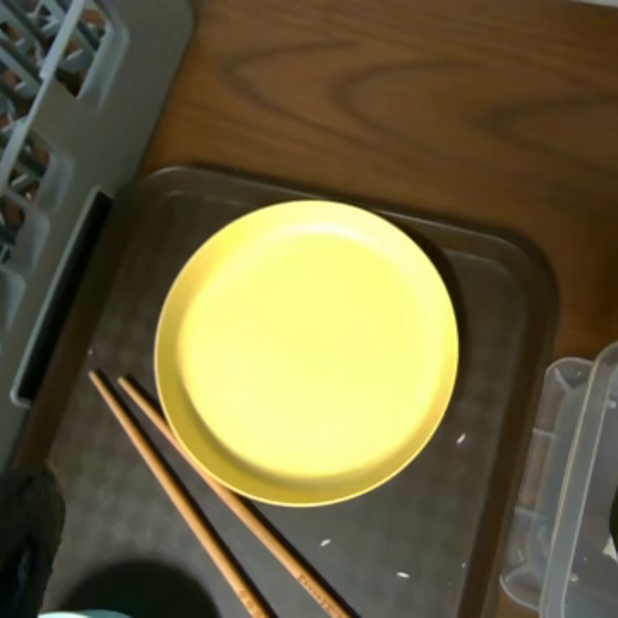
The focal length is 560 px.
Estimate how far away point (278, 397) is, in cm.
34.8
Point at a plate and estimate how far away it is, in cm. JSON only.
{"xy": [306, 335], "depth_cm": 35.4}
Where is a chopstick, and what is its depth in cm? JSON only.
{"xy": [157, 464], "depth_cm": 34.7}
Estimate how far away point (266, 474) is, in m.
0.336
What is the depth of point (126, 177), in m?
0.395
